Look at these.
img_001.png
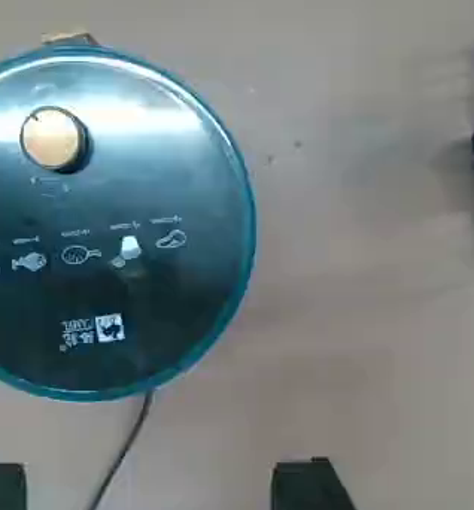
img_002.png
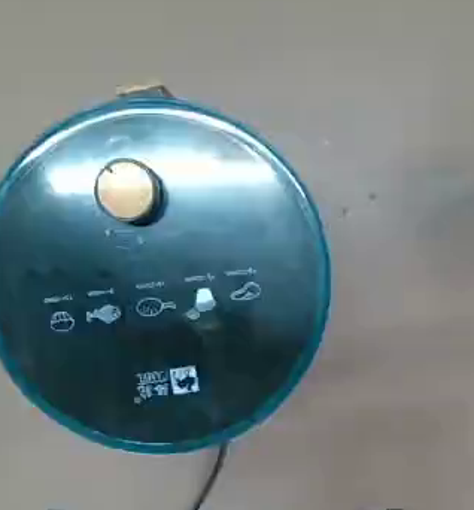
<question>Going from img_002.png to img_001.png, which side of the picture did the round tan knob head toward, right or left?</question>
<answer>left</answer>
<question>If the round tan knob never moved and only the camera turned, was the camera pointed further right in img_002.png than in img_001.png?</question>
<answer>no</answer>
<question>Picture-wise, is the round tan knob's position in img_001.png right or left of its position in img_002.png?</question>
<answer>left</answer>
